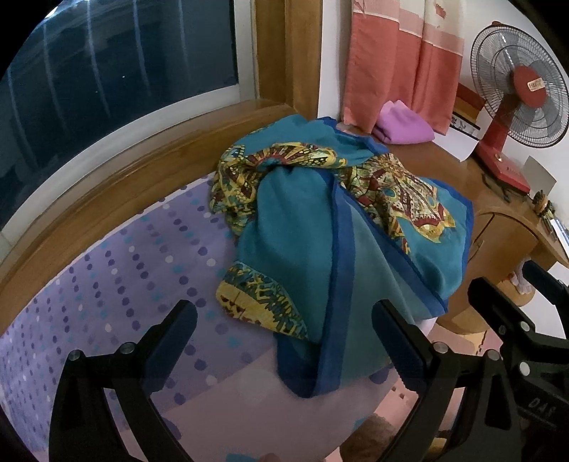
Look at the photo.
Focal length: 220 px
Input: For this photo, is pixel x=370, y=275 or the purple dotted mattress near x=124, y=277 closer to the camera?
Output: Pixel x=370, y=275 is the nearer one.
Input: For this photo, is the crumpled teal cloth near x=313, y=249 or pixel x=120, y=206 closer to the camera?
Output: The crumpled teal cloth near x=313, y=249 is the nearer one.
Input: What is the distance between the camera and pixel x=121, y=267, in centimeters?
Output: Its depth is about 25.0 cm.
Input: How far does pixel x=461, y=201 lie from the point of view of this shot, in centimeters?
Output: Its depth is about 35.5 cm.
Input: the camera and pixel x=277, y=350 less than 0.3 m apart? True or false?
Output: true
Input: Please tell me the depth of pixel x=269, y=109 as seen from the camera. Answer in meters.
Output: Pixel x=269, y=109 sits about 0.400 m away.
